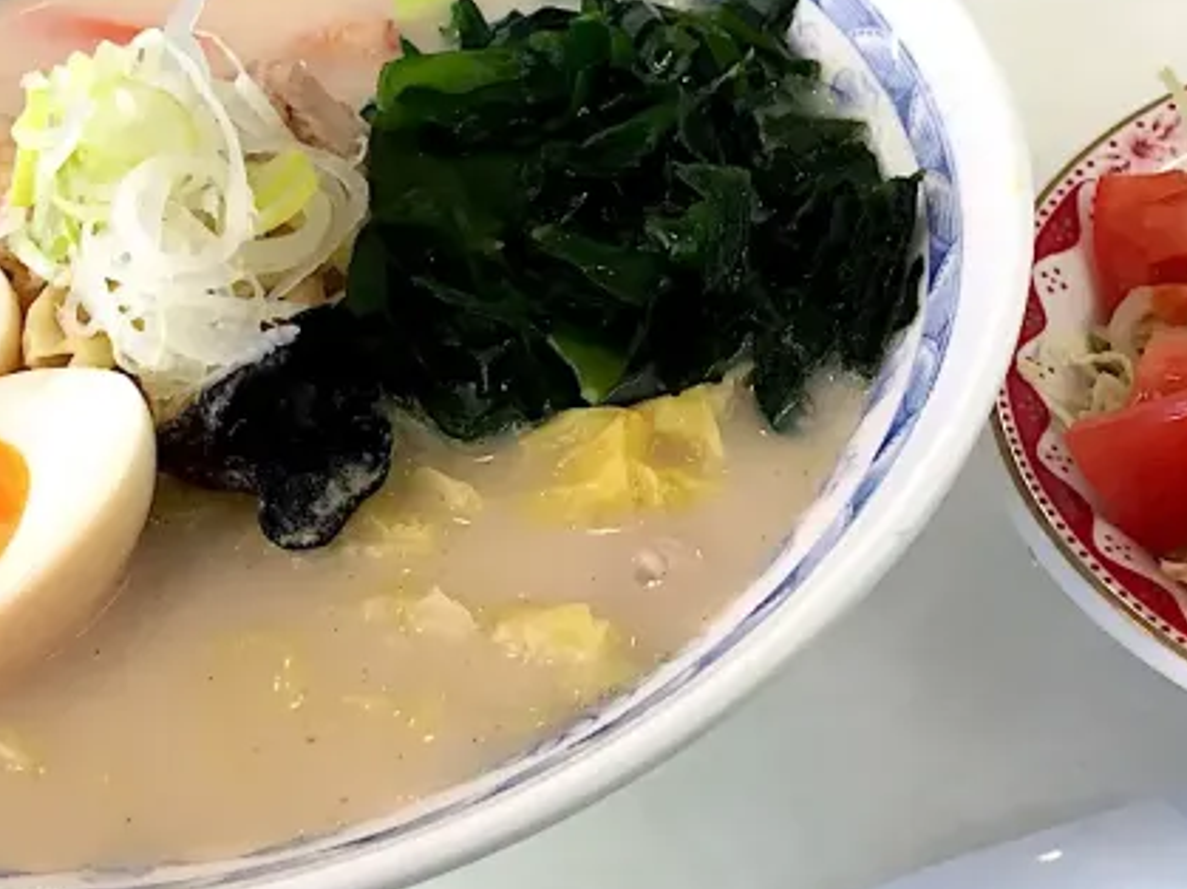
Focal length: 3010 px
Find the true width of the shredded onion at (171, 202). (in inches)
Probably around 1.5 inches.
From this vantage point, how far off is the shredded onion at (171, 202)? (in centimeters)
Close to 33.9 centimeters.
